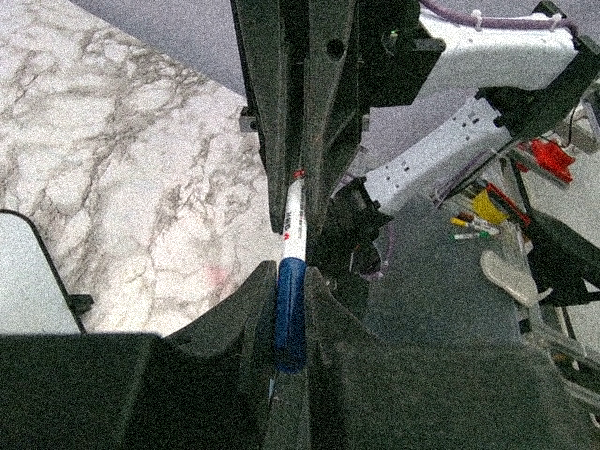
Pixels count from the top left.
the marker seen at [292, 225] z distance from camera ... 6.1 inches
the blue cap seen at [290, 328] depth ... 4.9 inches
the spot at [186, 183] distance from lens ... 23.6 inches
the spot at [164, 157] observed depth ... 23.9 inches
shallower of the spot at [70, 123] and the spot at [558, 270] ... the spot at [70, 123]
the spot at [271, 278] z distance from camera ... 5.0 inches
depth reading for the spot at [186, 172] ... 24.0 inches
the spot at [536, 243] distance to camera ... 40.4 inches
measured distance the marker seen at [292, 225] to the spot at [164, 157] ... 20.4 inches
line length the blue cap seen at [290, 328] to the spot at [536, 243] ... 44.1 inches
